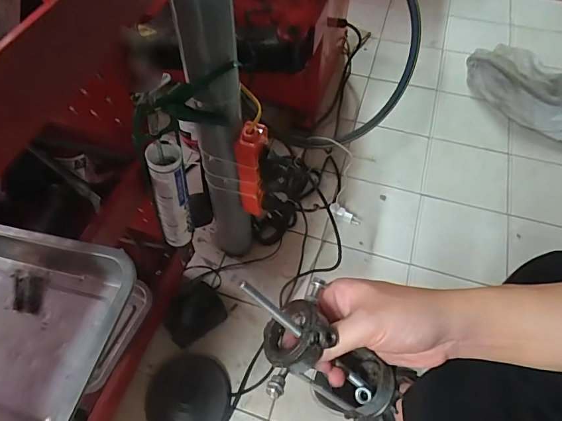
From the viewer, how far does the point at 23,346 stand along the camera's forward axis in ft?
1.363

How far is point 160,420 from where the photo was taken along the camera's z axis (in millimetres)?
735

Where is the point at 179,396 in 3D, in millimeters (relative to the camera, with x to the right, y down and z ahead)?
(-192, 350, 758)

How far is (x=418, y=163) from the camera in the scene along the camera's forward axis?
3.667ft

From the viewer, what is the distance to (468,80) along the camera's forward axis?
1.293 metres

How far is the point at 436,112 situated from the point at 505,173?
263 millimetres

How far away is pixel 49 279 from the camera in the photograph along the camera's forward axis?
1.495 feet

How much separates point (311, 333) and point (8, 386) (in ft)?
1.086

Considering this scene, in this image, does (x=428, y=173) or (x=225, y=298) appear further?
(x=428, y=173)

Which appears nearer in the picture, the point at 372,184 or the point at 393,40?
the point at 372,184

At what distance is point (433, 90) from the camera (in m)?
1.298

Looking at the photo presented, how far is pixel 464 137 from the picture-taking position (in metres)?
1.171

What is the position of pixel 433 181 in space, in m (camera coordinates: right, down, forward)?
(0.388, -0.075, 1.080)

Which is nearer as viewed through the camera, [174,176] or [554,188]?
[174,176]

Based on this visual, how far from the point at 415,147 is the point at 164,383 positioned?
2.848 ft

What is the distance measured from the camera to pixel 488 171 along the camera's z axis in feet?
3.624

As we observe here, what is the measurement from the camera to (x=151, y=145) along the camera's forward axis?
0.551m

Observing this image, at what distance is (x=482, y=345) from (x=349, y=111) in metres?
1.012

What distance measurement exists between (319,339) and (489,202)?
91.6 centimetres

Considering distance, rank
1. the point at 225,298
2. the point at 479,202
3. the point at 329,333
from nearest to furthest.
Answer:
the point at 329,333, the point at 225,298, the point at 479,202

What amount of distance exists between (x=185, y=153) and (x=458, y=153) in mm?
742

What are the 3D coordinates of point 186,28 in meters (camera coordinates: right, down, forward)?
(-0.115, -0.221, 0.489)

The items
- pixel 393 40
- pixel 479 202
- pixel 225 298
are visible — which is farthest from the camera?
pixel 393 40
